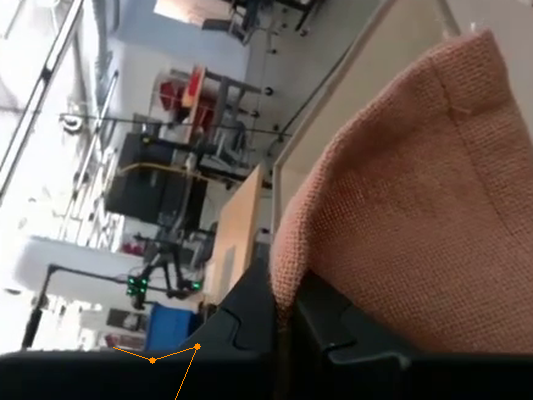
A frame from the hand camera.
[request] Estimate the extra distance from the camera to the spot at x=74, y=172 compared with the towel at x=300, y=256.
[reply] The gap is 3.79 m.
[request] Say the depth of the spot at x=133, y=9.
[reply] I'd estimate 3.96 m.
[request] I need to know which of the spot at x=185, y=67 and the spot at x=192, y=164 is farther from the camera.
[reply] The spot at x=185, y=67 is deeper.
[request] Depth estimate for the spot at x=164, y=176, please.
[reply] I'd estimate 2.56 m.
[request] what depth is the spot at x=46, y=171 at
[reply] Maybe 3.69 m.
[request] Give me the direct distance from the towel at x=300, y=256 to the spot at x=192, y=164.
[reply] I'd say 2.62 m.
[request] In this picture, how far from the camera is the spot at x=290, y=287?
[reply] 0.08 m, roughly.
